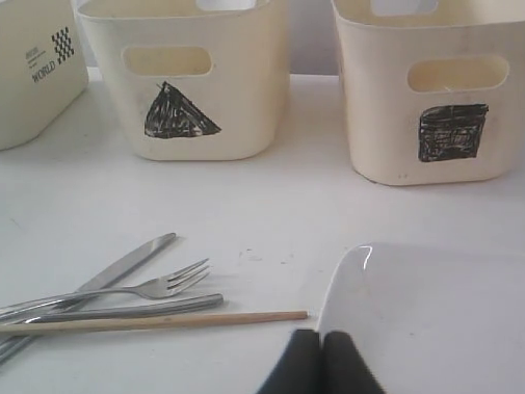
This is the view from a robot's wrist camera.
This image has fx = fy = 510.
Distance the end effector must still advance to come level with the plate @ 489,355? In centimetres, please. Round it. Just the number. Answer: 17
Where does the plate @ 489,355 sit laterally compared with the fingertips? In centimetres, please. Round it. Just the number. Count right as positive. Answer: 11
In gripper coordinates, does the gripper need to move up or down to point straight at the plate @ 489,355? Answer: down
